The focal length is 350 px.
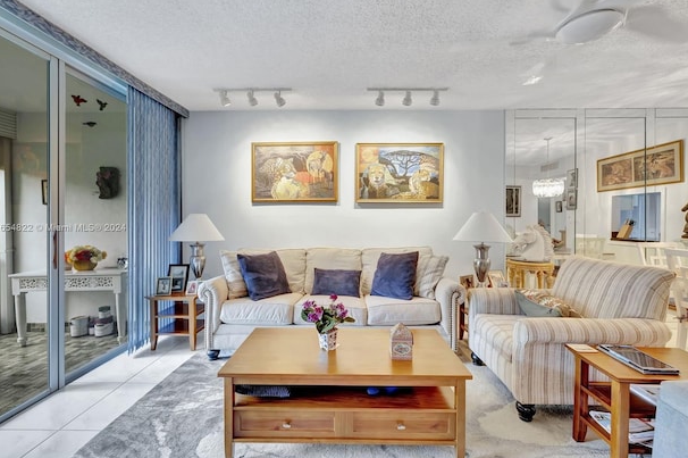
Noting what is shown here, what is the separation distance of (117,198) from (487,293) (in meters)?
3.36

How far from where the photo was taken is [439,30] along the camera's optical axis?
7.64ft

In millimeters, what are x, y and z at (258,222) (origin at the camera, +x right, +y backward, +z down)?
(-1009, -4129, -81)

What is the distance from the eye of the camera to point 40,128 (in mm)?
2438

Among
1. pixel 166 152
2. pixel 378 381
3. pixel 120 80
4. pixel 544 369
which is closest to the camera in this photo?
pixel 378 381

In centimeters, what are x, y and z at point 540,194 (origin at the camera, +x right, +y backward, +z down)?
(231, -411, -40)

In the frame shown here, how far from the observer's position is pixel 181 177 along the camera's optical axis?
13.5 ft

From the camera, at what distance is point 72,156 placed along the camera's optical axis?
2.75 meters

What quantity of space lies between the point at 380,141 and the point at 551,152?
2.02 meters

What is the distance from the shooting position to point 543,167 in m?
4.12

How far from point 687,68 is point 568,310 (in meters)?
2.39

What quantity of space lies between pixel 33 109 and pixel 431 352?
3.07 metres

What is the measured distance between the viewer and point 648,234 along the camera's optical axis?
13.6ft

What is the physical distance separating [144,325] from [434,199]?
3.29 m

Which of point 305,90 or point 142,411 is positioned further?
point 305,90

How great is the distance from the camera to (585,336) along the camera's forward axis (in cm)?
201

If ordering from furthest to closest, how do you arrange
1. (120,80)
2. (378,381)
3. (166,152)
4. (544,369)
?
(166,152)
(120,80)
(544,369)
(378,381)

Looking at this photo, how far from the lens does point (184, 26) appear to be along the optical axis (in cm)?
229

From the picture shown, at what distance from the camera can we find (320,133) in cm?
406

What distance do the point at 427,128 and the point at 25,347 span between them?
159 inches

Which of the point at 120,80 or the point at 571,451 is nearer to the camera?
the point at 571,451

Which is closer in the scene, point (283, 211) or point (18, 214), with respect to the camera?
point (18, 214)

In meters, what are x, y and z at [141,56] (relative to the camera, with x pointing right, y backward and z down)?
(-1.57, -2.72, -1.34)
